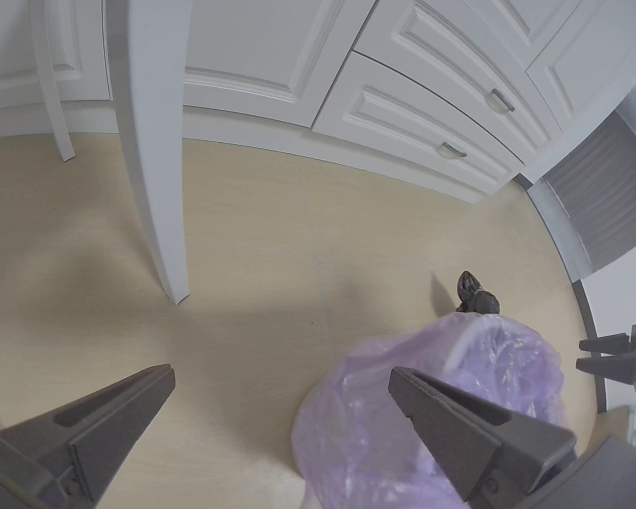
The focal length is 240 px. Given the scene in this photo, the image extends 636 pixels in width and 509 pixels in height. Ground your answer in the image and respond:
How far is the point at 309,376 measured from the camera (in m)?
0.323

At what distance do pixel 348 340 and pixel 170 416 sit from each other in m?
0.280

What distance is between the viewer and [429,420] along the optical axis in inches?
2.66

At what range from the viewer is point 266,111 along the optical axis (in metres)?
0.410

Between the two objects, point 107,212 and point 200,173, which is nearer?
point 107,212

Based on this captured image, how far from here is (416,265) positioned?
0.543 m

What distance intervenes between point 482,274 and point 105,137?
105.5 centimetres

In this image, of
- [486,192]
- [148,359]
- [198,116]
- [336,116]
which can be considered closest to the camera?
[148,359]

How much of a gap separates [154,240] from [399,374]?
182mm

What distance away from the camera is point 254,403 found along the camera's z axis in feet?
0.892

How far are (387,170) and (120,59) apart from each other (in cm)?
66.8

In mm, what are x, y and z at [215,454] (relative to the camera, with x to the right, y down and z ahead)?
(-116, 247, 220)

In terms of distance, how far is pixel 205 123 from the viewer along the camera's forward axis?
408 mm

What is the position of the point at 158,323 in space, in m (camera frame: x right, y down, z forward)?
(-0.206, 0.092, 0.261)

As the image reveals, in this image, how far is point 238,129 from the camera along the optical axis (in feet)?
1.452

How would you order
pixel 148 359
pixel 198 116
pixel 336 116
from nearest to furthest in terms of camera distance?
pixel 148 359 → pixel 198 116 → pixel 336 116

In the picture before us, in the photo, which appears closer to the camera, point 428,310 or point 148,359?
point 148,359

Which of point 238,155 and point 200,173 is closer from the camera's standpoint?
point 200,173

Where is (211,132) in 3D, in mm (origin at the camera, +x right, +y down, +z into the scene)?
(-216, -258, 432)

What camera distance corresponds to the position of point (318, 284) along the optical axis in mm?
402

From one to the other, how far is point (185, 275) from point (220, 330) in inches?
4.03

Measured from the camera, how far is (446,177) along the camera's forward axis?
712 millimetres

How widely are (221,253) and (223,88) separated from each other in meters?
0.294
